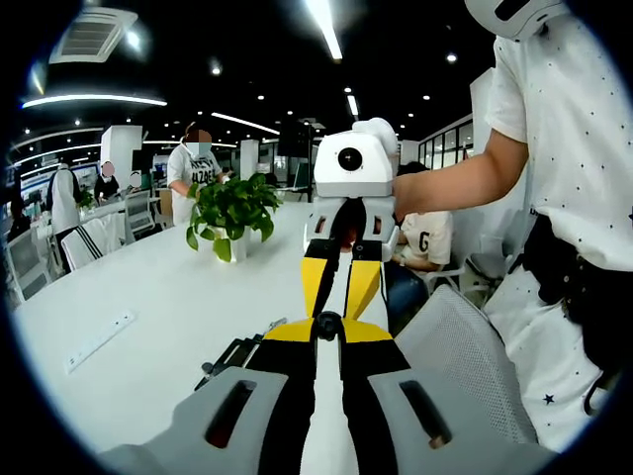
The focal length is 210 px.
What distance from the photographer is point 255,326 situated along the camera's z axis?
40.1 cm

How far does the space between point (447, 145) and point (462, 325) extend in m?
4.90

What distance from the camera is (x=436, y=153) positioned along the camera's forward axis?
14.578 ft

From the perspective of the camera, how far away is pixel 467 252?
3.627ft

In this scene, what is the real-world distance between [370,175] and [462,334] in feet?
0.83

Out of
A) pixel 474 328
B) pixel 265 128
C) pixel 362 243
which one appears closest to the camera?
pixel 362 243

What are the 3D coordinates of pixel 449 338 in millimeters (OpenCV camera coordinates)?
(187, 160, 238)

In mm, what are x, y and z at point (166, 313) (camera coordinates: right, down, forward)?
(-387, 203, 378)

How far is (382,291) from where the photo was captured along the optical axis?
21.50 inches

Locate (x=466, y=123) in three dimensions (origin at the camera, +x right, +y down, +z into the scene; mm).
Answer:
(2674, -2018, 2841)

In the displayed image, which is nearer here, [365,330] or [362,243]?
[365,330]

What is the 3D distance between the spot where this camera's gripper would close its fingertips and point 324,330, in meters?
0.003

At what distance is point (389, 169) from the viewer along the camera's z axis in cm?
18.8

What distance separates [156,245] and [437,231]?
4.589 ft

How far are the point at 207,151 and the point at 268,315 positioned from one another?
4.759 feet

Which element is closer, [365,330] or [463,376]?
[365,330]

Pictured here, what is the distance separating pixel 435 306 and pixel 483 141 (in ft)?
9.12

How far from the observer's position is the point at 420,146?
5284mm

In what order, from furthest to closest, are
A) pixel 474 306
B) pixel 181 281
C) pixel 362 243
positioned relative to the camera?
pixel 181 281 > pixel 474 306 > pixel 362 243

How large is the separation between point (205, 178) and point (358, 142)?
60.60 inches

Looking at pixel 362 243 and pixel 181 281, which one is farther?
pixel 181 281

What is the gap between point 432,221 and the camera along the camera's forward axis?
38.07 inches

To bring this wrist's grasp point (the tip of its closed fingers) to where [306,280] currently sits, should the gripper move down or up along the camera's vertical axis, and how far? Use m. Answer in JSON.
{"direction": "up", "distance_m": 0.022}

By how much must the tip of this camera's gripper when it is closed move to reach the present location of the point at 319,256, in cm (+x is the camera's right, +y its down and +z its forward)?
(-0.6, -3.9, 4.7)

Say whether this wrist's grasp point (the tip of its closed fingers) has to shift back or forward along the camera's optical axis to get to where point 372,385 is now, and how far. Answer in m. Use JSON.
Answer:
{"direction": "back", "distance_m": 0.061}

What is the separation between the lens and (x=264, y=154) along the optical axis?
539.3 cm

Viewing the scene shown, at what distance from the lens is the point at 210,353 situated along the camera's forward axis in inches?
11.89
